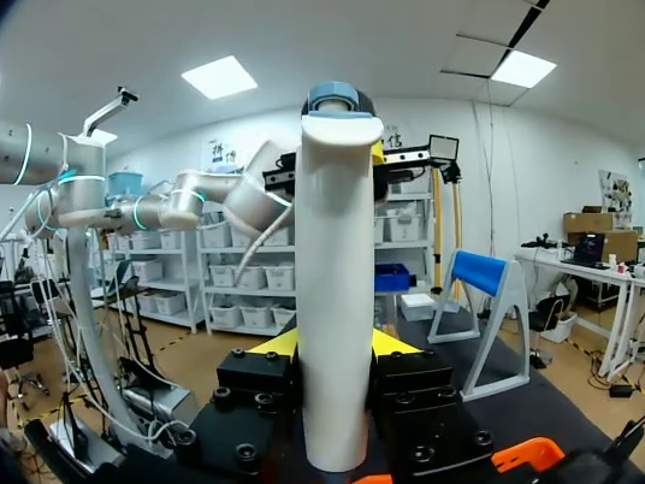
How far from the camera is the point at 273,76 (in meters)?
2.114

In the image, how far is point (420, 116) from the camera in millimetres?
2526

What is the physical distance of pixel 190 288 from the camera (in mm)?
2776

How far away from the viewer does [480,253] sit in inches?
96.97

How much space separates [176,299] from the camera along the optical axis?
9.242 ft

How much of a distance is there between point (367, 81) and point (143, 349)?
11.862 feet

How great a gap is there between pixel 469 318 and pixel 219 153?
320.0cm

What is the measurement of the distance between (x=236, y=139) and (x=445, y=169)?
97.39 inches

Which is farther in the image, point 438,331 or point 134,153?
point 134,153

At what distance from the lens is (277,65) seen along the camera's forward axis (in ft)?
6.358

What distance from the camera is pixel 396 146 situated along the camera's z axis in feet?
8.508

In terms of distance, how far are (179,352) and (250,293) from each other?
0.972m

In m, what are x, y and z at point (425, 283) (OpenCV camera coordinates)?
(0.945, 0.387, 2.189)

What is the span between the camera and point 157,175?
10.326 feet

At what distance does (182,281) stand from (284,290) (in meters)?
1.583

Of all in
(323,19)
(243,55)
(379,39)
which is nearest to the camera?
(323,19)

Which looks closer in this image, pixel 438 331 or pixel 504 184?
pixel 438 331

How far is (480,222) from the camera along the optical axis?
2.452 meters

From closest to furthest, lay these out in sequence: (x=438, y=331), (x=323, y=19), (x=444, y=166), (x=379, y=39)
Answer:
(x=438, y=331) < (x=323, y=19) < (x=379, y=39) < (x=444, y=166)

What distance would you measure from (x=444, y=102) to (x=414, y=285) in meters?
2.180

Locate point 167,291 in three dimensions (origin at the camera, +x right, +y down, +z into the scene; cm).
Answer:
(-209.2, 67.4, 292.6)

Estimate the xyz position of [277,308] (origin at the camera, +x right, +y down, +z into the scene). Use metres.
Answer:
(-0.442, 0.648, 2.389)

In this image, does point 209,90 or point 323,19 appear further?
point 209,90
